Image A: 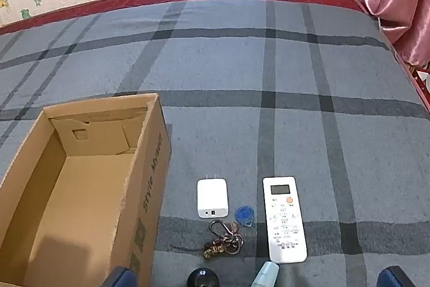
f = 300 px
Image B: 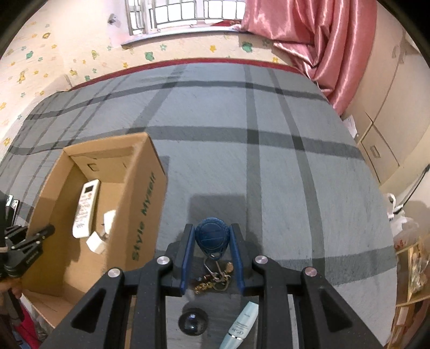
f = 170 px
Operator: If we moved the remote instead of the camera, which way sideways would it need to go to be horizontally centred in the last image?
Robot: right
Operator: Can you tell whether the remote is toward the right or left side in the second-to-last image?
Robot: right
